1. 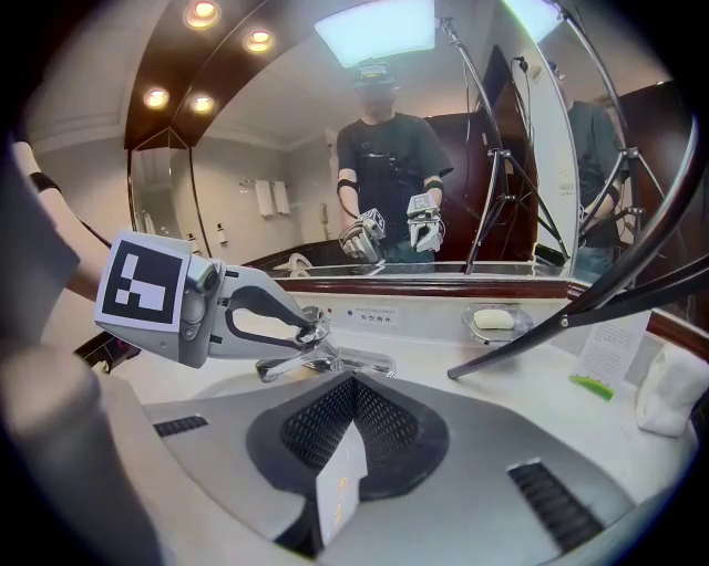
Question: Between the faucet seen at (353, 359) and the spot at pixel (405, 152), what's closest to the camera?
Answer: the faucet seen at (353, 359)

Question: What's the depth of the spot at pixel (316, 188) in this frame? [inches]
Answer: 69.1 inches

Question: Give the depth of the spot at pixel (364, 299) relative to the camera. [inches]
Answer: 13.1 inches

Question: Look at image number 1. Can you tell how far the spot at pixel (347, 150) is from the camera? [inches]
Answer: 28.5 inches

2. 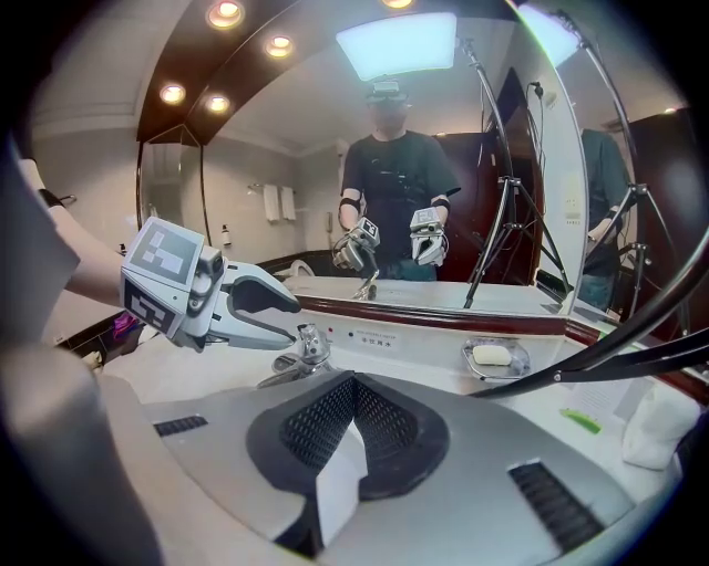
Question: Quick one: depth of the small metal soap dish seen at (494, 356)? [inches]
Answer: 7.6 inches

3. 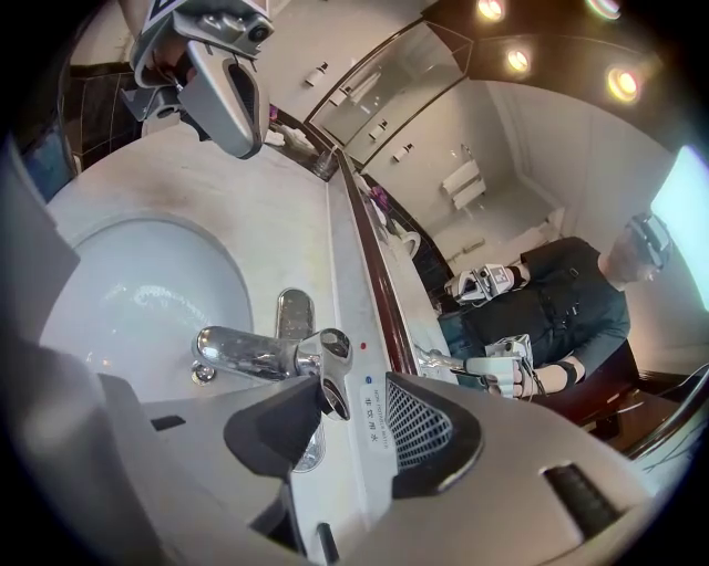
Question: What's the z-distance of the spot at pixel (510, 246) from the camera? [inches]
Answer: 47.1 inches

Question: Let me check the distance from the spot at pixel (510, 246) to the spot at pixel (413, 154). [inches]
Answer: 46.5 inches

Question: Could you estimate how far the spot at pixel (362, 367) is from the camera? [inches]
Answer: 9.7 inches

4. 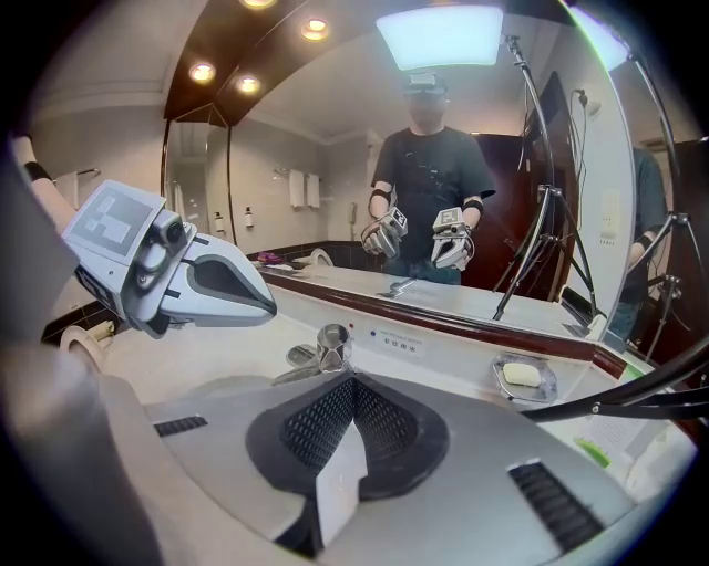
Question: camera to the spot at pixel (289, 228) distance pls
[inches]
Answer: 63.7 inches

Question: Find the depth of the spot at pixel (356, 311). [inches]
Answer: 13.3 inches

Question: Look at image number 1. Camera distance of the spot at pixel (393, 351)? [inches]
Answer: 12.0 inches

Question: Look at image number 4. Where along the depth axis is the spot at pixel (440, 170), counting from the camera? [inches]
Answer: 24.0 inches

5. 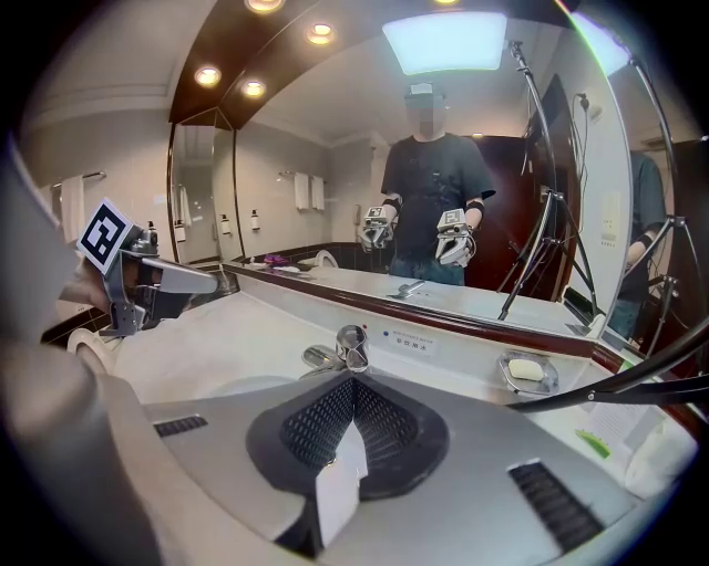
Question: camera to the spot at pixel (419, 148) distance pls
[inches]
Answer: 25.2 inches

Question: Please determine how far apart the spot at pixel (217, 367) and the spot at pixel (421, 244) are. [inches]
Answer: 35.9 inches

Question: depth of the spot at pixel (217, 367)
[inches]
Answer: 12.2 inches

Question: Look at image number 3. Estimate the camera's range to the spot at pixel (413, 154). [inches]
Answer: 42.7 inches

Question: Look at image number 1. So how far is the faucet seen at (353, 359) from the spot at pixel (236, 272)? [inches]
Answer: 9.6 inches

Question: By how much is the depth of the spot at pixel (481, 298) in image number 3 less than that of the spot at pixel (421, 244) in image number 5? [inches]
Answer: 15.2 inches

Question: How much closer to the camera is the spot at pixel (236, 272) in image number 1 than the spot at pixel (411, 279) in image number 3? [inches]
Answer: 26.4 inches

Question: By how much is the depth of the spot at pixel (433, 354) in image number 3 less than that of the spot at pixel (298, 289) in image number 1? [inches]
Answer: 4.4 inches

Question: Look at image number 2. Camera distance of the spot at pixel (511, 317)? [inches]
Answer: 8.5 inches

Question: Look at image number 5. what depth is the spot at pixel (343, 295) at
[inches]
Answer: 15.4 inches

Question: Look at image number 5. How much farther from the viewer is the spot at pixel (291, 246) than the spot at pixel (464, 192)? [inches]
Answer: 40.5 inches

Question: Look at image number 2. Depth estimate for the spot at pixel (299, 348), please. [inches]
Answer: 10.3 inches

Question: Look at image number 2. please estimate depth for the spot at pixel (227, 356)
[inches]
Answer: 14.8 inches

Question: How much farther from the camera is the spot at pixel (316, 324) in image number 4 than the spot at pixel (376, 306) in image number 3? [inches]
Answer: 6.8 inches

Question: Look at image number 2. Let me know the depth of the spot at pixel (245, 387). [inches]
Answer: 11.1 inches

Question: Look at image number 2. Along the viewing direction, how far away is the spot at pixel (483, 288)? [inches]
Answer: 25.0 inches

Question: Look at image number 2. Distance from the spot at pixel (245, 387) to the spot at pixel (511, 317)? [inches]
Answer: 20.5 inches

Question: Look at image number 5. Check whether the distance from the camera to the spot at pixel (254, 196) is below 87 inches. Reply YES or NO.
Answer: YES

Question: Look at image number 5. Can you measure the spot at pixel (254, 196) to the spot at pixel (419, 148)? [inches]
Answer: 52.5 inches

